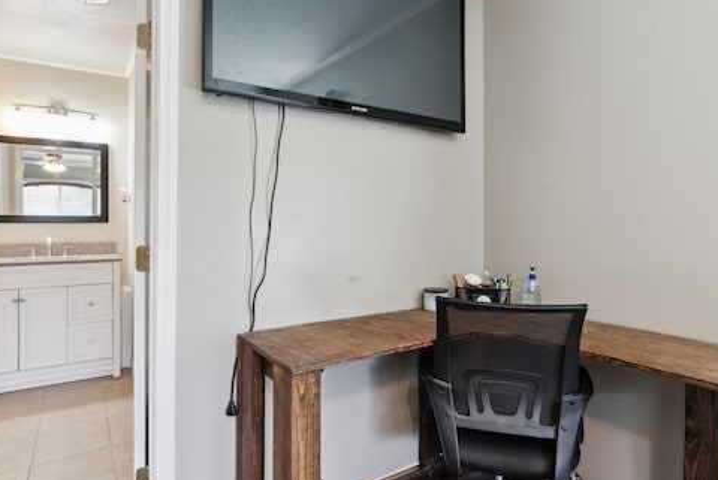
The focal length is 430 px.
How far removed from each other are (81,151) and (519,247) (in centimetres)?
357

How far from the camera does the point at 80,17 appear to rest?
2.65 metres

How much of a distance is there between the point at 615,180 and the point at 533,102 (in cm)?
52

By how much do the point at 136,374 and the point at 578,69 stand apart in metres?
2.08

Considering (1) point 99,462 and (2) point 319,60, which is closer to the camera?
(2) point 319,60

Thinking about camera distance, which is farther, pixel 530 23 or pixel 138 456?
pixel 530 23

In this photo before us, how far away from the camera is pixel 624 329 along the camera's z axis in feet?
5.52

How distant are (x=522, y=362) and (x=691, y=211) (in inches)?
32.3

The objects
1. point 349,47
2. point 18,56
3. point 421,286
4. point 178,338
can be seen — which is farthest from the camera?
point 18,56

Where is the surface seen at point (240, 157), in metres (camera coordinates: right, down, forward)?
(-0.43, -0.30, 1.54)

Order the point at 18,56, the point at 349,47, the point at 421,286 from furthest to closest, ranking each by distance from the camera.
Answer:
the point at 18,56 > the point at 421,286 > the point at 349,47

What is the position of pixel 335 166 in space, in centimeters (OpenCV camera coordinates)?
(-10, -31, 178)

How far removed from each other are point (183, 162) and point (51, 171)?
2.87 m

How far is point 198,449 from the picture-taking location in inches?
59.3

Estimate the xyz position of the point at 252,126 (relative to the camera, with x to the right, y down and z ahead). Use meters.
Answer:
(-0.40, -0.42, 1.56)

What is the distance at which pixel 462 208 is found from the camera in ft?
7.20

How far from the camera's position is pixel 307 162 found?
1.70 meters

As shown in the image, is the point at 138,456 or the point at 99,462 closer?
the point at 138,456

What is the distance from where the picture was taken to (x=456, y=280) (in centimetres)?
205

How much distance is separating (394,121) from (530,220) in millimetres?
788

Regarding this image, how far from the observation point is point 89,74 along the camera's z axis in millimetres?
3620

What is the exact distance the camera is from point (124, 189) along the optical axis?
12.3 ft

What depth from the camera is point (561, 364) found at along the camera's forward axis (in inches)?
52.9
